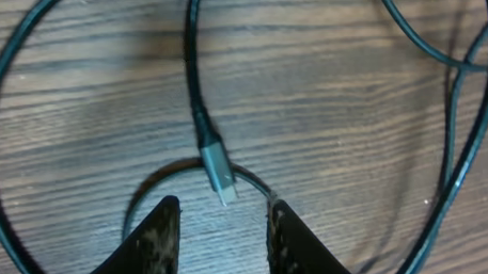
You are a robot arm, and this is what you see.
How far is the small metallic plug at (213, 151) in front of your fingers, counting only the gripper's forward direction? 5.0 cm
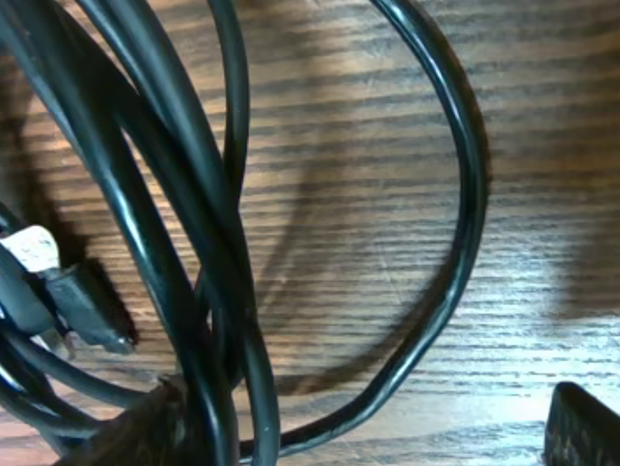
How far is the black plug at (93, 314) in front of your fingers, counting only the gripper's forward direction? 3.8 cm
